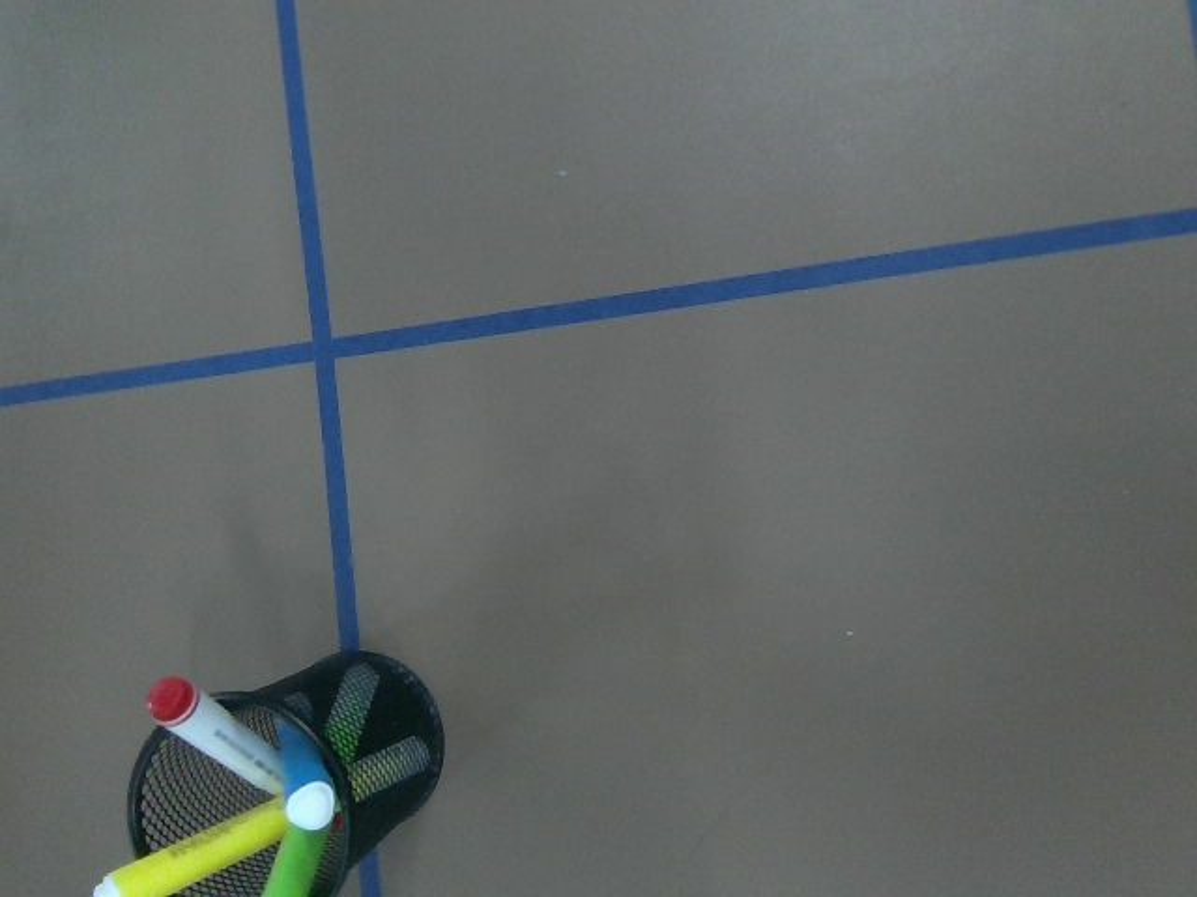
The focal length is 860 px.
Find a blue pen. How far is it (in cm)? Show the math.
Location: (309, 793)
Opposite edges: (303, 733), (313, 829)
Apparent size = √((313 − 303)² + (829 − 733)²) = 97 px
Physical size ≈ 3.4 cm
Depth = focal length × physical size / apparent size = 860 × 3.4 / 97 = 30.1 cm
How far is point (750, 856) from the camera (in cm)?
29.6
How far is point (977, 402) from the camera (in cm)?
28.6
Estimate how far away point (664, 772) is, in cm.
31.2
